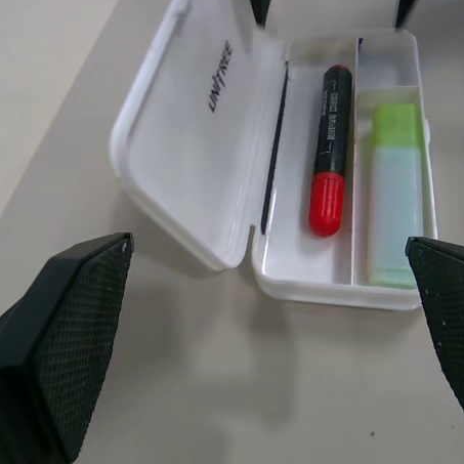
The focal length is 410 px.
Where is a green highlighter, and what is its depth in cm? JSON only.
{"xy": [397, 192], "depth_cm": 20.2}
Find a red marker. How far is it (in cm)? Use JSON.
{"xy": [329, 150], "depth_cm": 21.0}
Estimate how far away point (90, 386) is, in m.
0.074
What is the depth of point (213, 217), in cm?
17.5
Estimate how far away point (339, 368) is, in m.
0.167
